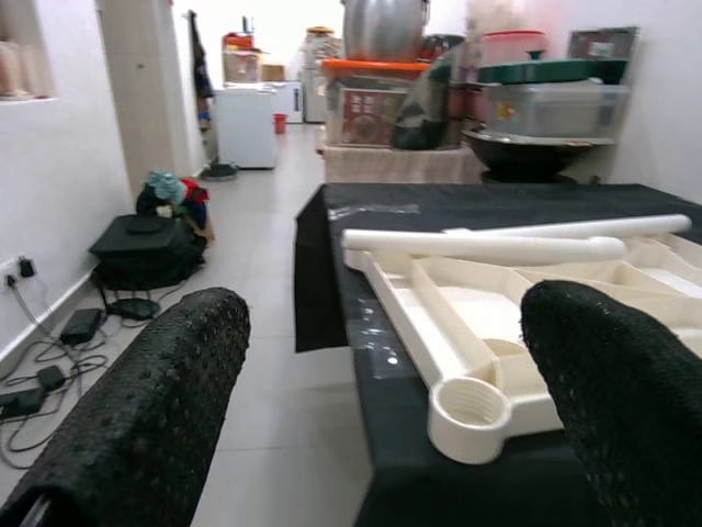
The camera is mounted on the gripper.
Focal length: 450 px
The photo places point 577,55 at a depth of 1243 mm.
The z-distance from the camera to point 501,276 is 536 mm.
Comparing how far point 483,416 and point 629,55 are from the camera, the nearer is point 483,416.
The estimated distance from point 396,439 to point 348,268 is 291 mm.
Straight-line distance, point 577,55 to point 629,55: 173 mm.
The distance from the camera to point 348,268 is 584 mm.
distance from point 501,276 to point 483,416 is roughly 259 mm
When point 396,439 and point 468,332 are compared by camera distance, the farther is point 468,332.
